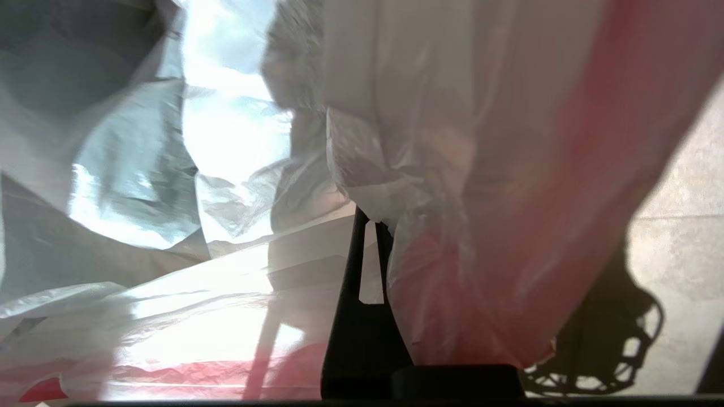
how far away is point (x=670, y=177) from the camera in this shot Answer: The distance between the lens and point (x=670, y=177) is 40.1 cm.
how far away is point (x=694, y=145) from the camera in this shot Answer: The distance between the lens and point (x=694, y=145) is 37.6 cm.
how far away is point (x=624, y=332) from the camera in this shot Answer: The distance between the lens and point (x=624, y=332) is 51.1 cm.
how far away is point (x=600, y=311) from the camera in this shot Answer: The distance between the lens and point (x=600, y=311) is 50.3 cm.
how far away is point (x=637, y=373) from the camera in this shot Answer: The distance between the lens and point (x=637, y=373) is 53.4 cm.
how far away is point (x=585, y=319) from the camera in this shot Answer: The distance between the lens and point (x=585, y=319) is 51.1 cm.
I want to know how far point (x=637, y=373) is from point (x=624, y=332). Answer: Going straight from point (x=637, y=373) to point (x=624, y=332) covers 8.2 cm.
